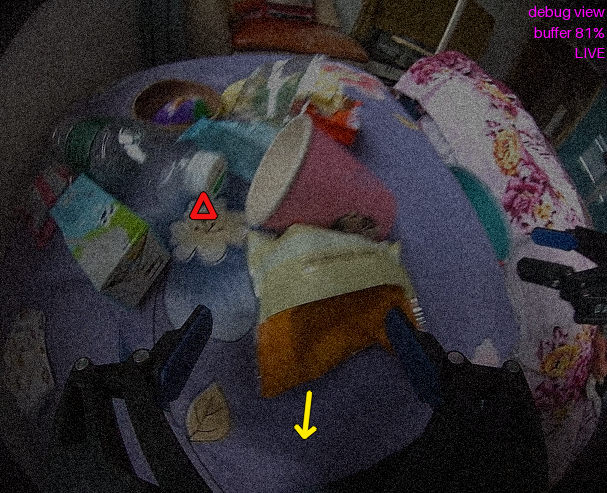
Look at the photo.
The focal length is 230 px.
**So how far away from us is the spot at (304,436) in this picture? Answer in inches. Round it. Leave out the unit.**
5

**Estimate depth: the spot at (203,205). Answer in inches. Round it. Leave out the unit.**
7

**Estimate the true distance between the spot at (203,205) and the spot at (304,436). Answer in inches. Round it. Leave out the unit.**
7

